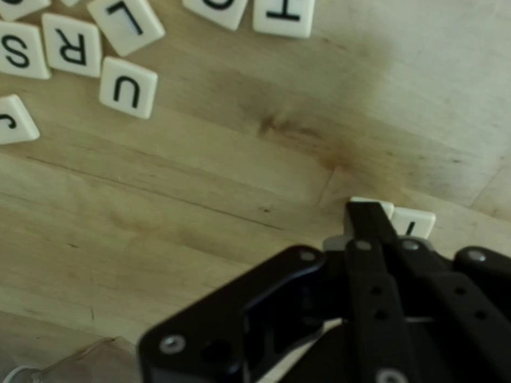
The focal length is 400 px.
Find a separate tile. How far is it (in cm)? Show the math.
Location: (129, 81)
Endpoints: (100, 81), (154, 94)
Size in pixels = sqrt((154 - 100)^2 + (94 - 81)^2) = 56 px
Physical size ≈ 1.9 cm
Distance from the camera = focal length * physical size / size in pixels = 400 * 1.9 / 56 = 13.6 cm
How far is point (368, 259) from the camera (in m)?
0.119
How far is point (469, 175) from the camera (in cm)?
16.1
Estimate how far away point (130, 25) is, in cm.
13.4
